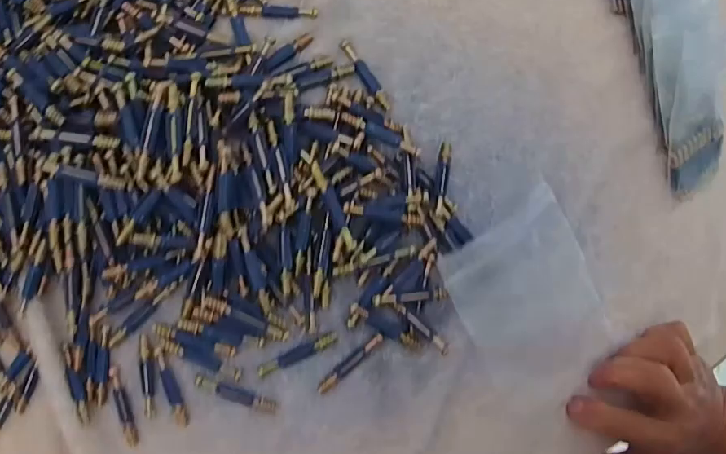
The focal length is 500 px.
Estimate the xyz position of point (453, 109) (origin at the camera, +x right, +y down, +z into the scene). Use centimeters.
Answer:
(4.7, -6.0, 25.2)

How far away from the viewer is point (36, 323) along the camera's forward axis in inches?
7.44

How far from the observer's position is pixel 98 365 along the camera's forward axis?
0.667 feet

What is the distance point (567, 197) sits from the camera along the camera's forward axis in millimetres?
262

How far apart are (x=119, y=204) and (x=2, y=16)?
11.9 cm

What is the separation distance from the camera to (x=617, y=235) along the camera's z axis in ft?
0.886

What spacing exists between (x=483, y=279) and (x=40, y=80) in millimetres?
224

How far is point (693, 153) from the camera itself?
27.9cm

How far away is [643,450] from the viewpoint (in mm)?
257

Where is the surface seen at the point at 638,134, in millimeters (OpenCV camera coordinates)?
(177, -53, 281)

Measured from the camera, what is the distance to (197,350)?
0.706ft

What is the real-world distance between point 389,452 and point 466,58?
20.7 centimetres

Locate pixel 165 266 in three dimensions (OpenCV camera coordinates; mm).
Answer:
(-87, 19, 210)

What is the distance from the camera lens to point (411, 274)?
24.1 centimetres

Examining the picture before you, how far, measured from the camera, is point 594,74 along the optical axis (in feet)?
0.899
